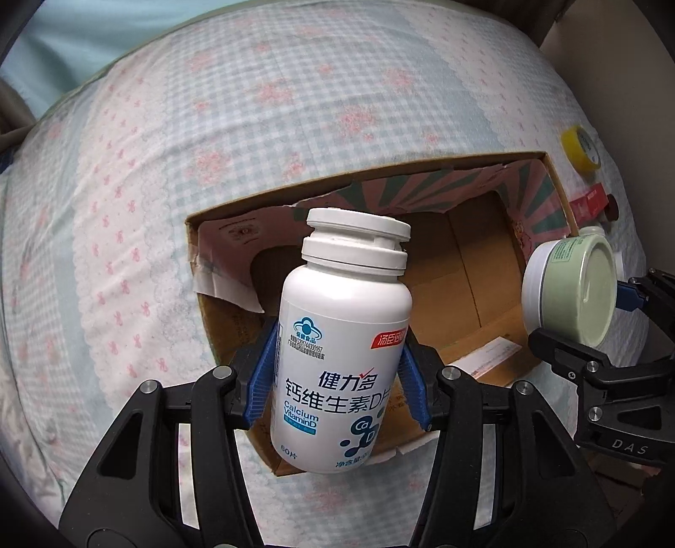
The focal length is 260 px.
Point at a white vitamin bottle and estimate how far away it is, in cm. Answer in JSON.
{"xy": [345, 305], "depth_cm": 8.1}
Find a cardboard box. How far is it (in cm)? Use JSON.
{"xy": [465, 269], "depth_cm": 24.9}
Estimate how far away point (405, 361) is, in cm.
9.4
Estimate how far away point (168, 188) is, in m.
0.232
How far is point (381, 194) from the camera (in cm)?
18.3
